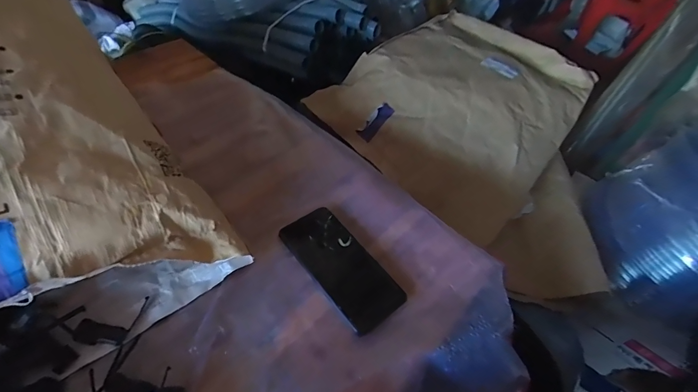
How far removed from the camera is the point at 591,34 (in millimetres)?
1734

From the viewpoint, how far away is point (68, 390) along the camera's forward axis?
32.1cm

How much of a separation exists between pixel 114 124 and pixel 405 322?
37.5 cm

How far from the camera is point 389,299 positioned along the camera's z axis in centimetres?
40.5

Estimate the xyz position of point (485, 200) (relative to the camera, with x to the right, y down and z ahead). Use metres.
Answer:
(0.298, 0.010, 0.771)

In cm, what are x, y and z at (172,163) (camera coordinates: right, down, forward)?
(-19.8, -3.7, 39.6)

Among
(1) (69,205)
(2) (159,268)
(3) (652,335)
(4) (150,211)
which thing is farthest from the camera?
(3) (652,335)

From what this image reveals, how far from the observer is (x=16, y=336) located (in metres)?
0.329

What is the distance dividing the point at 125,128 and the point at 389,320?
0.356 metres

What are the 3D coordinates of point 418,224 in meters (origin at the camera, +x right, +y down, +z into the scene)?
(0.093, 0.038, 0.476)

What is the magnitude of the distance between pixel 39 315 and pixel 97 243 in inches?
4.09

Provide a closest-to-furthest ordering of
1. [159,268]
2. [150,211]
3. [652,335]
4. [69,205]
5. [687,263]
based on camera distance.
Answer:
[69,205] → [150,211] → [159,268] → [687,263] → [652,335]

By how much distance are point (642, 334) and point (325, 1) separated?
982 mm

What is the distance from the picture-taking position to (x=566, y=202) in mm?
767

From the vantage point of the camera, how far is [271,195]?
0.498m

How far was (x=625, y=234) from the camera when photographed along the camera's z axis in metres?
0.646

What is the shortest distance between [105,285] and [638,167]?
2.850 ft

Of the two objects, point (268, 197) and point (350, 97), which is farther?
point (350, 97)

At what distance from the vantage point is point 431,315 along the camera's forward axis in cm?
38.5

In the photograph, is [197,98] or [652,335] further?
[652,335]

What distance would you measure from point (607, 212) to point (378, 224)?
0.521m

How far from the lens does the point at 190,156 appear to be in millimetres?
520

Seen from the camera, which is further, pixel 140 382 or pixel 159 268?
pixel 159 268
